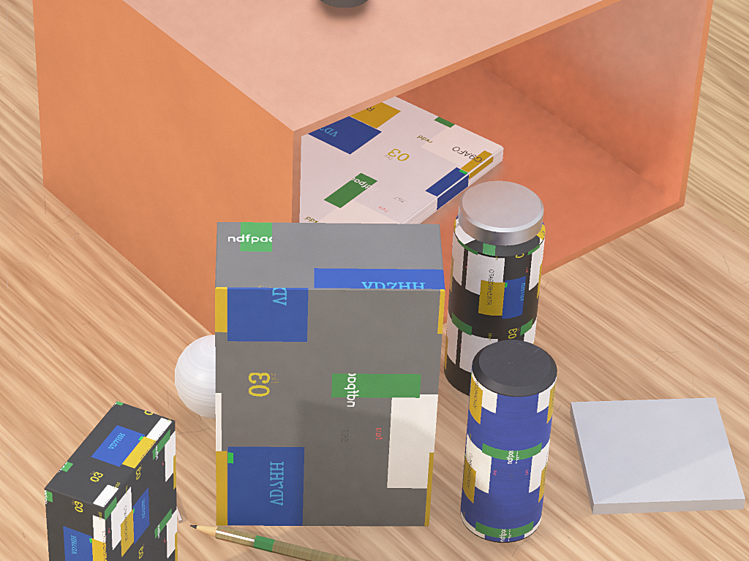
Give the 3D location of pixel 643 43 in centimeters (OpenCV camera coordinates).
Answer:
(20.1, -17.8, 184.7)

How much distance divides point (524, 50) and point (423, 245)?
48.8cm

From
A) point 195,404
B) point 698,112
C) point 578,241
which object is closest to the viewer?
point 195,404

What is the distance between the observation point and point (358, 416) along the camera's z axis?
1.545 m

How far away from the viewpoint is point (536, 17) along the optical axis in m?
1.674

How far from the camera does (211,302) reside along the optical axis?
1735 millimetres

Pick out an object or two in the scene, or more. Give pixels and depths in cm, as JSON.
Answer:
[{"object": "tile", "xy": [655, 456], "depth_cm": 165.4}, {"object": "jar", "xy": [492, 273], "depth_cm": 163.0}]

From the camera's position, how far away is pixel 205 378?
1645 mm

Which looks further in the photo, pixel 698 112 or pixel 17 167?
pixel 698 112

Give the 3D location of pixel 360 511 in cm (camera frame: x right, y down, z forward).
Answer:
(-0.9, 15.0, 159.6)

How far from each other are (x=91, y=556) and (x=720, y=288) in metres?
0.610

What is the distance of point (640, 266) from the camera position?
1831 mm

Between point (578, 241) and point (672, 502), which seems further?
point (578, 241)

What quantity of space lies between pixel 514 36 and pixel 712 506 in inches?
13.37

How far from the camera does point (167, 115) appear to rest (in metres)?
1.682

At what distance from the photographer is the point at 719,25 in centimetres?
322.2

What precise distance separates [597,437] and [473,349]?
10.3 cm

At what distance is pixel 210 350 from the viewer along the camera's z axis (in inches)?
65.02
